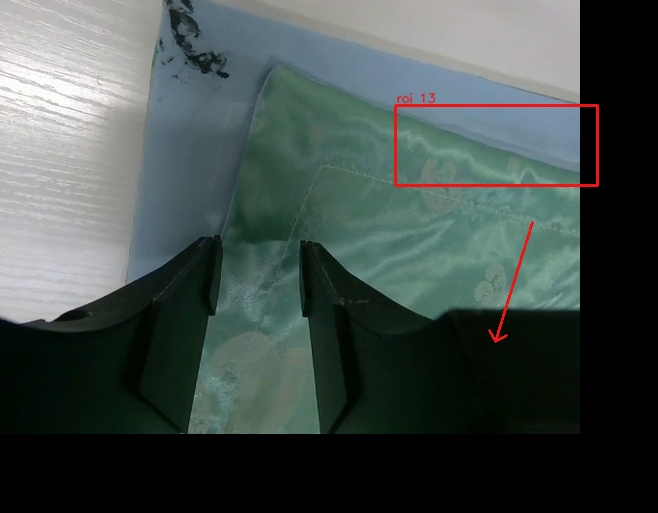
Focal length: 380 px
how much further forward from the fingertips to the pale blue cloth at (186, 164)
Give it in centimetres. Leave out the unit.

1.8

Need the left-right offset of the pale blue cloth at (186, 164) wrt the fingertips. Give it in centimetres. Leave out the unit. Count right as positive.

-2.6

